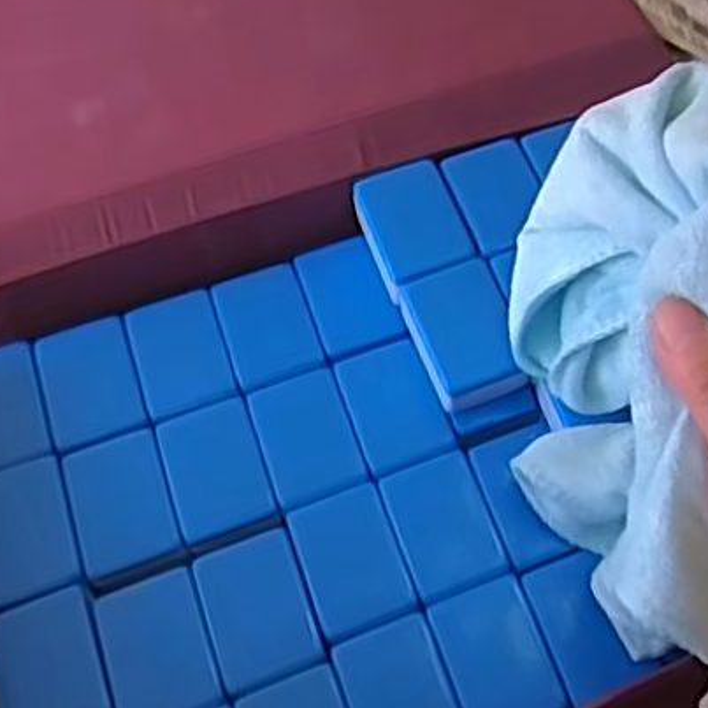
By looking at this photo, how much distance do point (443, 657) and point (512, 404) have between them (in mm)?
98

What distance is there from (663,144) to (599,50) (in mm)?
214

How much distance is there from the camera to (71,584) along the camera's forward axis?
392mm

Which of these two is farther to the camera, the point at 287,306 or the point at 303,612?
the point at 287,306

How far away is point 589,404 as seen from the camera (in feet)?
1.23

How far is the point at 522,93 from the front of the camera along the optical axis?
0.50m

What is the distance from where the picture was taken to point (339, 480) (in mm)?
403

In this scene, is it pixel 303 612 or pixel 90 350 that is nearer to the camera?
pixel 303 612

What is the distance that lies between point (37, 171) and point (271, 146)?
0.11 meters

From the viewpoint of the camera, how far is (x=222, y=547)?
396 millimetres

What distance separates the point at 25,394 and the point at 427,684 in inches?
7.43

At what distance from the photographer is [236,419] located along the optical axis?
414 millimetres

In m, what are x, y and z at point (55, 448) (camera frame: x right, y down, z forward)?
(-0.113, 0.035, 0.412)

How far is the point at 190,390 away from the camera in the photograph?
420 millimetres

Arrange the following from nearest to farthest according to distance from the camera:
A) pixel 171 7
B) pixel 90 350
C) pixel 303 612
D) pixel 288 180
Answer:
pixel 303 612 < pixel 90 350 < pixel 288 180 < pixel 171 7

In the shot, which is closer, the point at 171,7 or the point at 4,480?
the point at 4,480

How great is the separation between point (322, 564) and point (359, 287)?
0.373 feet

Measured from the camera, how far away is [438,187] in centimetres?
42.1

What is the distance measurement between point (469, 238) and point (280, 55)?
184mm

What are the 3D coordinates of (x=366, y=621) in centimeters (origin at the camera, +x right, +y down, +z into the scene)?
(0.5, 9.4, 38.2)

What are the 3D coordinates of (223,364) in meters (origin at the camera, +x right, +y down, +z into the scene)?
(-0.051, 0.003, 0.424)

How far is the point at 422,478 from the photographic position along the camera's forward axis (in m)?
0.40

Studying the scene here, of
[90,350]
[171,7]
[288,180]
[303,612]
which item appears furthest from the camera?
[171,7]
